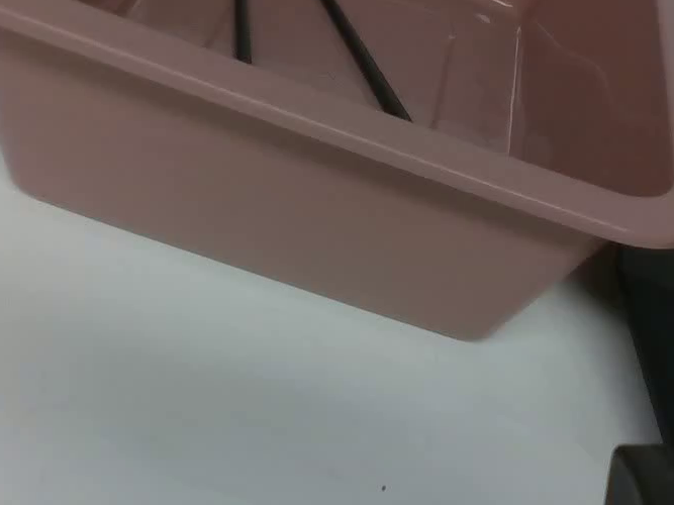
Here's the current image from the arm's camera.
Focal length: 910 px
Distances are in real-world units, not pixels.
| distance from the spot at pixel (628, 62) to the spot at pixel (505, 301) | 0.097 m. |
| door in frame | No. |
| bin position in the image | (324, 204) |
